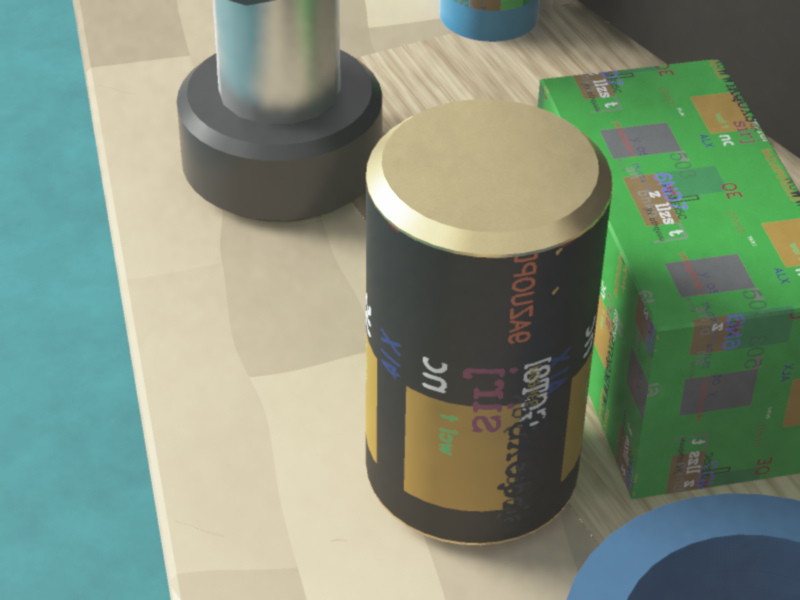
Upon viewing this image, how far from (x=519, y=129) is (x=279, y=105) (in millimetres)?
160

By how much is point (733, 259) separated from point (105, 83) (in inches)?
11.59

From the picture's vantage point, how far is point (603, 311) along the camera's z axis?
1.811 ft

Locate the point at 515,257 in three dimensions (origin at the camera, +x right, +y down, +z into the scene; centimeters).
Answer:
(2.9, -1.1, 45.5)

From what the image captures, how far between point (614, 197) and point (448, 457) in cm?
10.0

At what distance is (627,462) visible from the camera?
54.8cm

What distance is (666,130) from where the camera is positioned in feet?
1.870

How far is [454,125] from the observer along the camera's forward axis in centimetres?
48.8

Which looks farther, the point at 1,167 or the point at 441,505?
the point at 1,167

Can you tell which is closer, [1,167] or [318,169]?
[318,169]

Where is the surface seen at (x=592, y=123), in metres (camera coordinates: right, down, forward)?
(0.062, -0.057, 0.572)

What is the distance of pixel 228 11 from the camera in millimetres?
608

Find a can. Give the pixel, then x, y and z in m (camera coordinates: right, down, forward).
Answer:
(481,316), at (0.021, 0.004, 0.468)

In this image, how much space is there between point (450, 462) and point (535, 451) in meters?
0.025

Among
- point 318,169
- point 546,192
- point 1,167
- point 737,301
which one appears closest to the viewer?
point 546,192

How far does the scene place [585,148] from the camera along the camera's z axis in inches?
18.92

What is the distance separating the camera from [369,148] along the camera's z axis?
644 mm

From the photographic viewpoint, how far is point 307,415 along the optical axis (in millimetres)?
575
